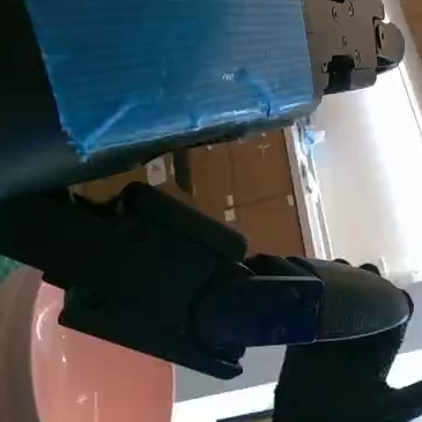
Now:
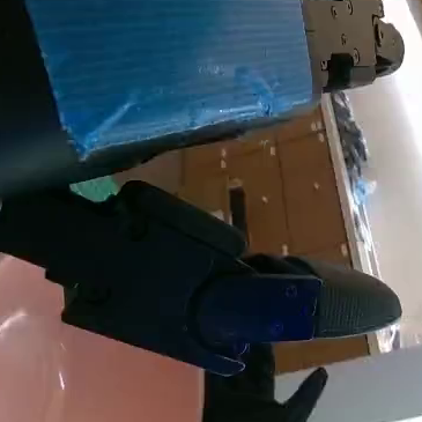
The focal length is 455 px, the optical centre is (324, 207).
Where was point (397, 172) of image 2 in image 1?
[346, 123]
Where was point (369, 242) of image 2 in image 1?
[316, 192]
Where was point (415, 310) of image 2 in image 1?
[360, 260]
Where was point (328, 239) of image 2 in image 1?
[274, 190]
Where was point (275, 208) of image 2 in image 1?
[220, 157]
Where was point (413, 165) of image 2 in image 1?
[362, 116]
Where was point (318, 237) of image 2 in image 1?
[264, 187]
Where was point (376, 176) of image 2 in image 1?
[325, 126]
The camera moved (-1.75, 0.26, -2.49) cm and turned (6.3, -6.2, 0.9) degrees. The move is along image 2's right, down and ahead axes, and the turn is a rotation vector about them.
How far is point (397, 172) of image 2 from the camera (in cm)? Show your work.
Same point in image 1: (346, 123)
Lens distortion: small
Without the rotation = (346, 123) rotated by (-6.3, 6.2, -0.9) degrees = (394, 173)
Parallax in x = 394 - 397 = -3 px, too small to triangulate
Depth by eye ≈ 256.9 cm
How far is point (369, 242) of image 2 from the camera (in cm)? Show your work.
Same point in image 1: (316, 192)
Lens distortion: small
Without the rotation = (316, 192) rotated by (-6.3, 6.2, -0.9) degrees = (366, 242)
Parallax in x = 366 - 369 = -3 px, too small to triangulate
Depth by eye ≈ 228.9 cm
